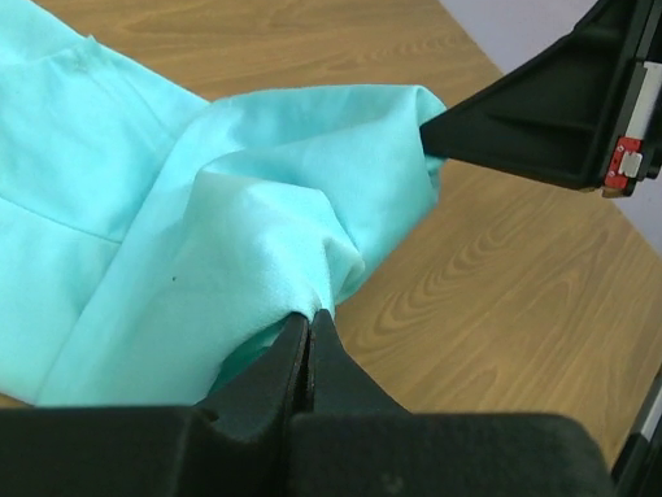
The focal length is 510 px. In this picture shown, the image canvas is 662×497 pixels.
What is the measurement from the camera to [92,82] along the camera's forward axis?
1.033 ft

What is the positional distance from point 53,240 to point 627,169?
26.2cm

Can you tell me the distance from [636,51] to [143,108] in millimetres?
271

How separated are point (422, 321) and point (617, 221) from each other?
1.178 feet

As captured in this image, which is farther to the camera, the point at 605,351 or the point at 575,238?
the point at 575,238

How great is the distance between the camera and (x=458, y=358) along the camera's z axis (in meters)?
0.36

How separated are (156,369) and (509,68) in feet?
2.05

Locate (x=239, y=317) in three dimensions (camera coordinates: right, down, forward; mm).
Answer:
(-26, 20, 146)

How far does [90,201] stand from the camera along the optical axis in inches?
10.69

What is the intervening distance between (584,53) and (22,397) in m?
0.28

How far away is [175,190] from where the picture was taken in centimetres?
28.3

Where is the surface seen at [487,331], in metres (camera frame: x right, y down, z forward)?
(0.120, 0.064, 0.387)

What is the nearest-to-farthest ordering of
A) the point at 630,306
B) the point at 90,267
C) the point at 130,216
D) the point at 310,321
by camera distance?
the point at 310,321, the point at 90,267, the point at 130,216, the point at 630,306

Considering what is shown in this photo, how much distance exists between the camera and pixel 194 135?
307 millimetres

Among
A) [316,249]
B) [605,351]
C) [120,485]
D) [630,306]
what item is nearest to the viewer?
[120,485]

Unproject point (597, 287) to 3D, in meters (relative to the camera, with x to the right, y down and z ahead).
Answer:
(0.261, 0.038, 0.493)

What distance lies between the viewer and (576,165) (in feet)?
0.72

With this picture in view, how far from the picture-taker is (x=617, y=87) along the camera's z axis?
0.20 meters

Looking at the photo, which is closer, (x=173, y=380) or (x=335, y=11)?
(x=173, y=380)

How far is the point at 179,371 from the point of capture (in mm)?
168

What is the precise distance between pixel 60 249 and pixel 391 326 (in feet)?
0.67

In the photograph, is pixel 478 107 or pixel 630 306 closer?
pixel 478 107

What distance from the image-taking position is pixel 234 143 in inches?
11.81
